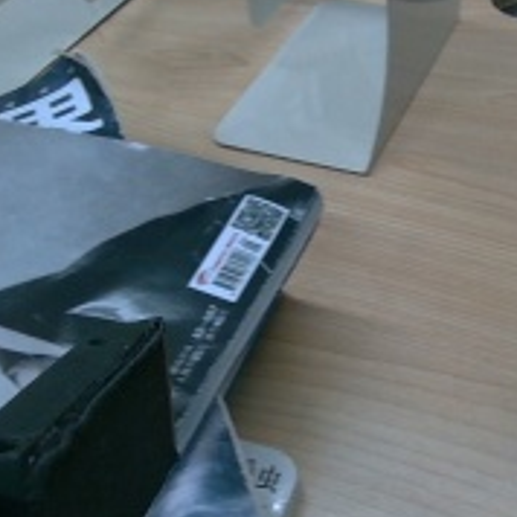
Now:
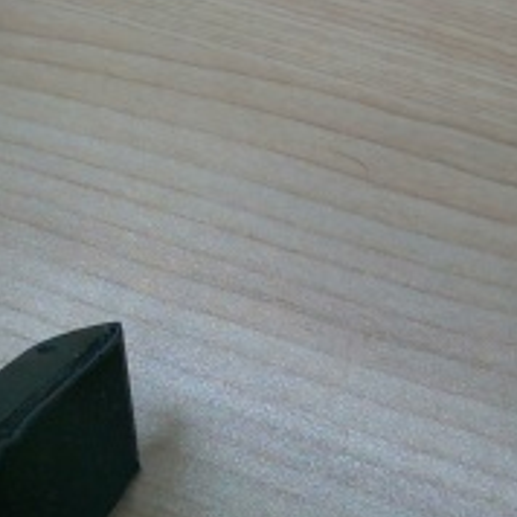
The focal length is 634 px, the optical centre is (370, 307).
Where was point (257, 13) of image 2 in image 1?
[507, 340]
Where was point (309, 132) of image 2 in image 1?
out of view
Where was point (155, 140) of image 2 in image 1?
[464, 438]
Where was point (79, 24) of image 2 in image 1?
[396, 350]
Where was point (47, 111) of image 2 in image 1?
[392, 416]
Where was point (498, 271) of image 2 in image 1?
out of view
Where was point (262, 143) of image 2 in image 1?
out of view
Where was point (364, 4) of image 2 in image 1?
out of view
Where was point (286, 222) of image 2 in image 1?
out of view
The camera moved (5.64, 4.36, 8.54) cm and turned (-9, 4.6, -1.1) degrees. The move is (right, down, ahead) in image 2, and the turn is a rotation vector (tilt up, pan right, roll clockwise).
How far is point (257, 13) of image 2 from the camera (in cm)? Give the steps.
Same point in image 1: (507, 340)
Lens distortion: small
With the camera's turn undone = (507, 340) rotated by (9, -4.6, 1.1) degrees = (455, 242)
Shift in y = 242 − 13 = 229 px
Pixels from centre = 242 − 307 = -65 px
Depth = (focal length × move down − pixels from centre × move ahead) / shift = (634 × 4.36 − (-65) × 8.54) / 229 = (2764.24 − (-555.1)) / 229 = 3319.34 / 229 = 14.5 cm
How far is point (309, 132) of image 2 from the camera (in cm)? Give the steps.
Same point in image 1: out of view, so can't triangulate
Depth by eye ≈ 12.7 cm
